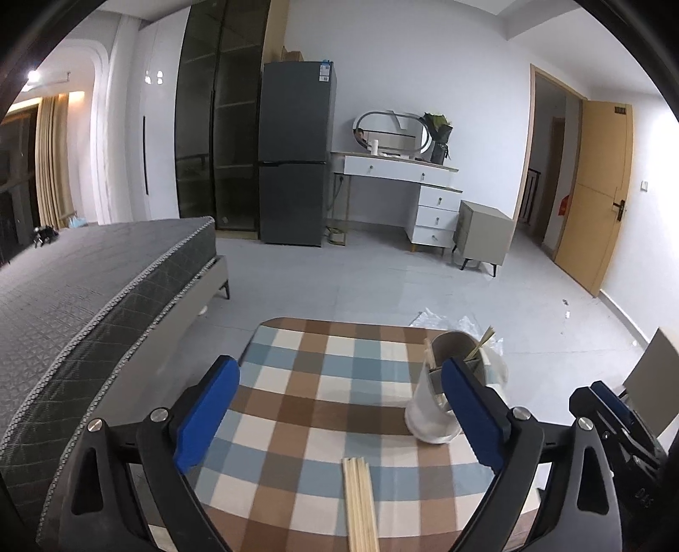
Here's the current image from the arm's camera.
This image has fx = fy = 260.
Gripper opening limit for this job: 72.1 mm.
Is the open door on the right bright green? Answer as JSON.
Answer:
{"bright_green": false, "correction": "The open door is light brown."}
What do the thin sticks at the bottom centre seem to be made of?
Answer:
They seem to be made of wood.
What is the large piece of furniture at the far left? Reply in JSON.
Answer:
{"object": "bed"}
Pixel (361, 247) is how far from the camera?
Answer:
Around 2.04 metres.
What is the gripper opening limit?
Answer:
The gripper opening limit is 72.1 mm.
